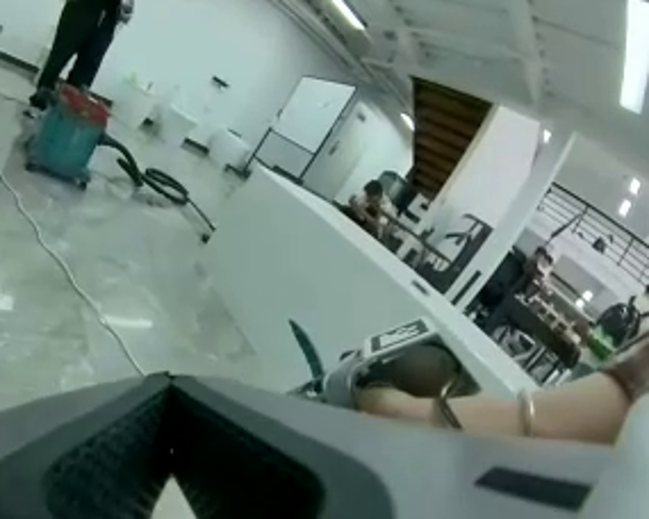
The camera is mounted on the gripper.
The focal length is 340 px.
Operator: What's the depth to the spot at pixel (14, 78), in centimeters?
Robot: 206.9 cm
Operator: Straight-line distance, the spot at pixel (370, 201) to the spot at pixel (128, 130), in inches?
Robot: 120.2 in
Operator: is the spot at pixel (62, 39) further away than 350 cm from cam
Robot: No
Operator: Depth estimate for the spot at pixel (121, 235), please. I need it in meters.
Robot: 1.334 m
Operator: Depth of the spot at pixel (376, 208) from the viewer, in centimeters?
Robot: 440.4 cm
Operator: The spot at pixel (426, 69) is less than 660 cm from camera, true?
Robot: Yes
